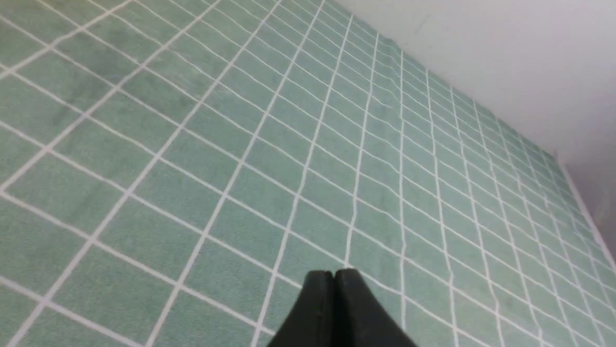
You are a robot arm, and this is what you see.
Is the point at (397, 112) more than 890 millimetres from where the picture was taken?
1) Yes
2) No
2)
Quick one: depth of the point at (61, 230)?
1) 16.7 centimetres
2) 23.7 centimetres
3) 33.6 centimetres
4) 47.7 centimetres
2)
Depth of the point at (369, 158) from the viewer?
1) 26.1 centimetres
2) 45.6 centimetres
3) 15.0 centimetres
2)
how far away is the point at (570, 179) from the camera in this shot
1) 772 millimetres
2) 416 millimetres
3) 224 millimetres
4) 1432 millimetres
1)
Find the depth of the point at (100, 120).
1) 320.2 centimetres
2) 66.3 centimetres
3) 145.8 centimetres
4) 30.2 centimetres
4)
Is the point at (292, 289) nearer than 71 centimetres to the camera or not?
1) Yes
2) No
1)
